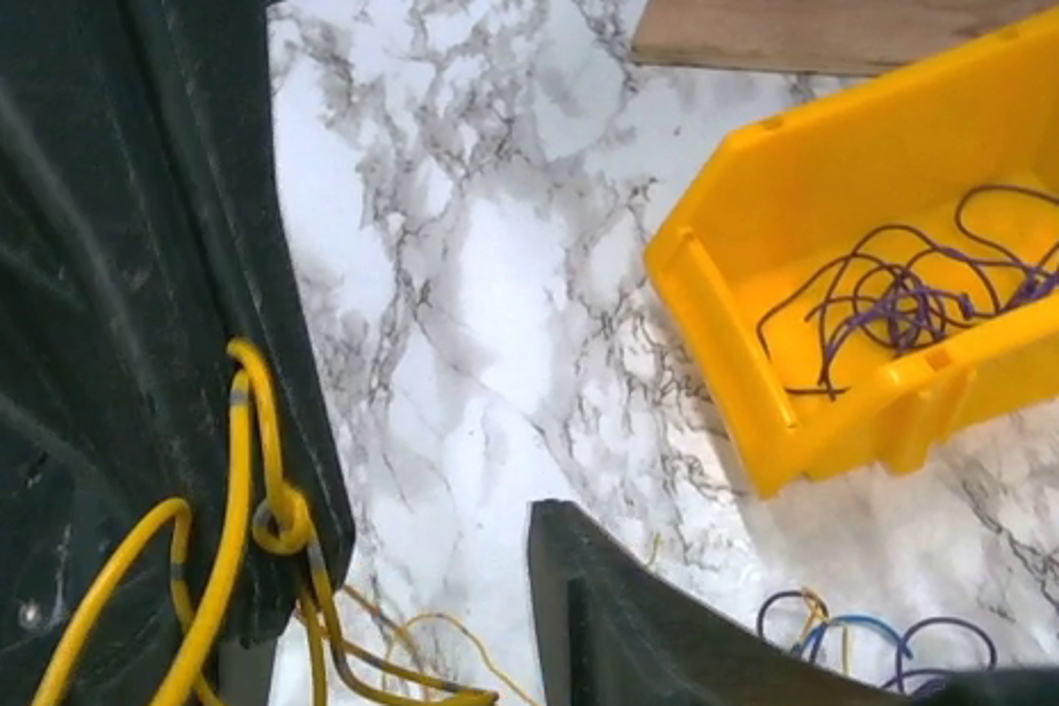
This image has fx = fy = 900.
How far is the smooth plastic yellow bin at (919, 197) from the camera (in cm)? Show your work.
Physical size ~ 12.9 cm
Opposite edges: (875, 80), (1003, 414)
Apparent size = sqrt((1003 - 875)**2 + (414 - 80)**2) = 358 px
Distance from the camera = focal length * physical size / apparent size = 900 * 12.9 / 358 = 32.4 cm
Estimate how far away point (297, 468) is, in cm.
9.4
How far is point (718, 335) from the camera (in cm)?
33.7
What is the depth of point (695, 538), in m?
0.339
